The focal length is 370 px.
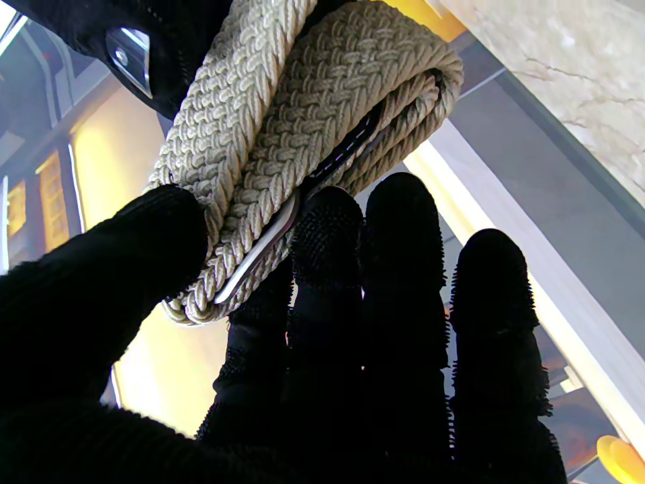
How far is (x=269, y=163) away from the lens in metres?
0.099

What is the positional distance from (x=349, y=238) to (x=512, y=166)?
1.212 ft

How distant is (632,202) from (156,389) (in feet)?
1.900

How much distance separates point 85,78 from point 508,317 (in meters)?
0.904

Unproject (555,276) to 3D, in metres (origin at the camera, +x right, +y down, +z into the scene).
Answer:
(0.226, 0.034, 0.356)

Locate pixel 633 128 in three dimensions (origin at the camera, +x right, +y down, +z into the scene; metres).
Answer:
(0.243, -0.089, 0.289)

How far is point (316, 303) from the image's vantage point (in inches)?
3.88

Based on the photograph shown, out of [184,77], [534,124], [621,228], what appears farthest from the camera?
[534,124]

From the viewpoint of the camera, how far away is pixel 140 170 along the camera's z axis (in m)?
0.605

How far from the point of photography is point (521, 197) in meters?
0.387

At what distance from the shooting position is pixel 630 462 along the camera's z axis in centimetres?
29.8

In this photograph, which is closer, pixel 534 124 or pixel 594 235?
pixel 594 235

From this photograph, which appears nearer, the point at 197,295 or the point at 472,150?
the point at 197,295

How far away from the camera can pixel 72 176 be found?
0.677 m

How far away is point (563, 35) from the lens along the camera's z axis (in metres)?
0.297

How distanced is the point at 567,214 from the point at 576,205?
1.3 cm

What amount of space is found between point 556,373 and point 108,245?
1.265 feet

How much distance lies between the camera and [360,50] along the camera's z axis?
9.4 centimetres

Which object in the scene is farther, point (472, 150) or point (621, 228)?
point (472, 150)

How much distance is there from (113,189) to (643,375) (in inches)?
28.84

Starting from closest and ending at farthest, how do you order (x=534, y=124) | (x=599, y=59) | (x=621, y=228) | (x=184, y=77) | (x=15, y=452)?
(x=15, y=452)
(x=184, y=77)
(x=599, y=59)
(x=621, y=228)
(x=534, y=124)

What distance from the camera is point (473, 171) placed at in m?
0.412

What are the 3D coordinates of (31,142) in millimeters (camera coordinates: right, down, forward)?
(-609, -209, 768)
